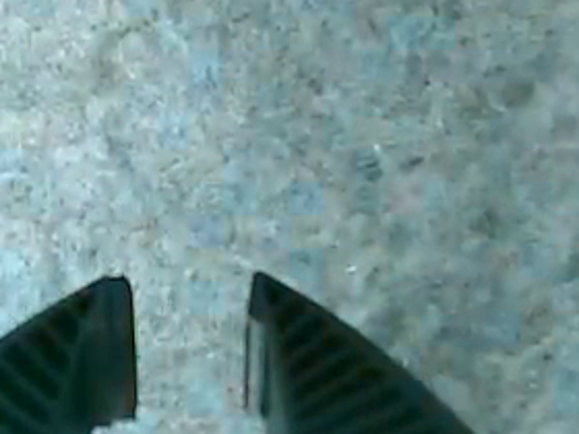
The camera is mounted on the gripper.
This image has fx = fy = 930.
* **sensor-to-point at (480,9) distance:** 16.9cm.
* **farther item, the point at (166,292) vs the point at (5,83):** The point at (166,292).
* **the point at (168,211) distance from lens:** 18.1cm.
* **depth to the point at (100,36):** 16.2cm.
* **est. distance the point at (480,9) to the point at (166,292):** 8.2cm.
